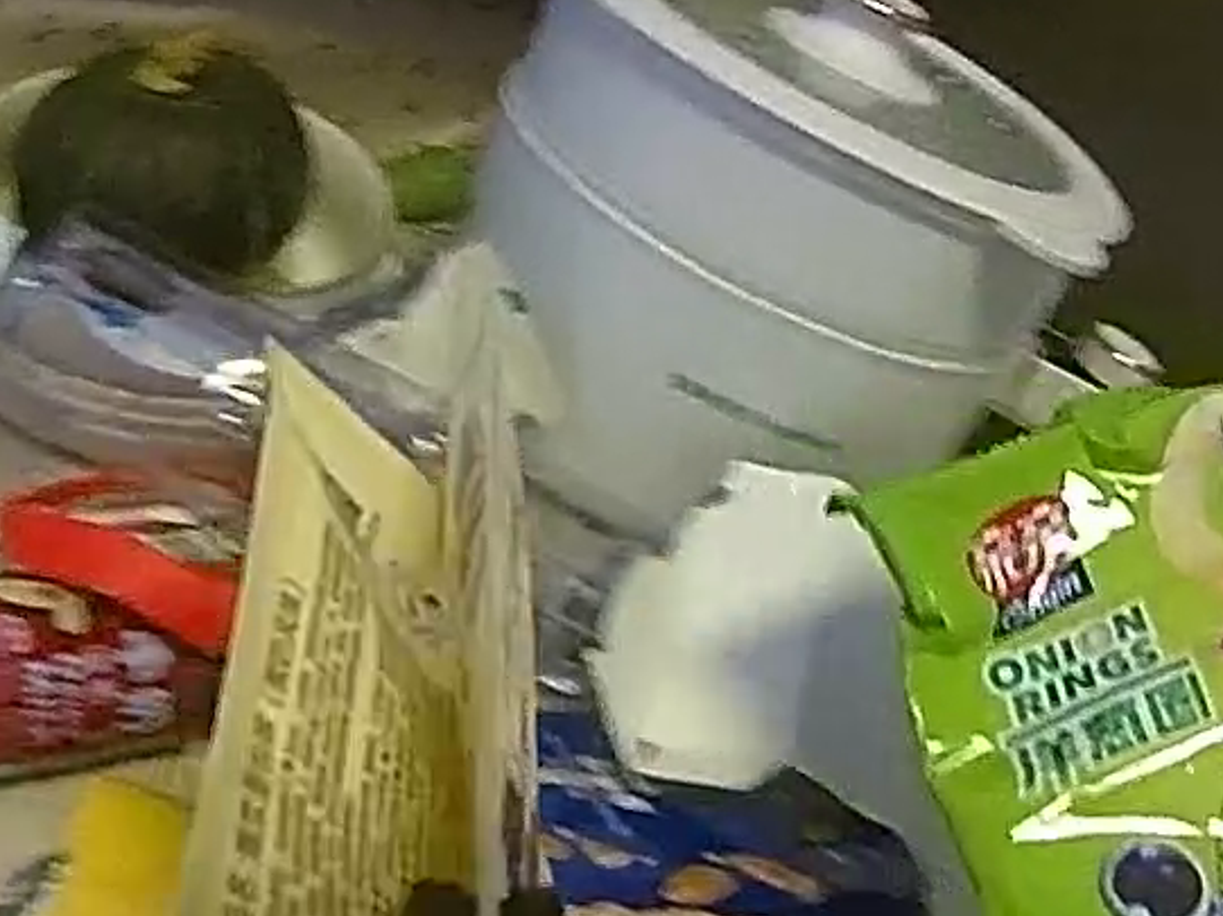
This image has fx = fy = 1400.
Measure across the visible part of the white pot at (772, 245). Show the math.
Physical size ≈ 20.5 cm
Edge pixels: (481, 172), (1030, 355)
Size in the image = √((1030 - 481)² + (355 - 172)²) = 579 px
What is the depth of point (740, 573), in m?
0.411
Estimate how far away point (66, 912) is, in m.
0.282
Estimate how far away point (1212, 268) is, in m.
0.657
